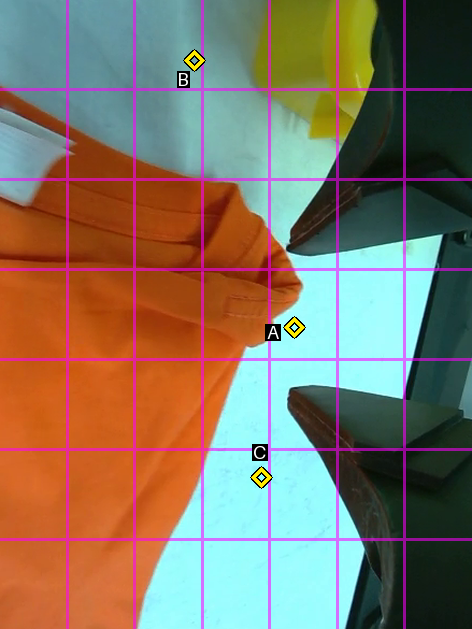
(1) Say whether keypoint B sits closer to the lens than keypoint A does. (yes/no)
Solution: yes
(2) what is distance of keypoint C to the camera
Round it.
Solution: roughly 0.26 meters
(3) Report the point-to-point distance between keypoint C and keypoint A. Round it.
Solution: roughly 0.10 meters
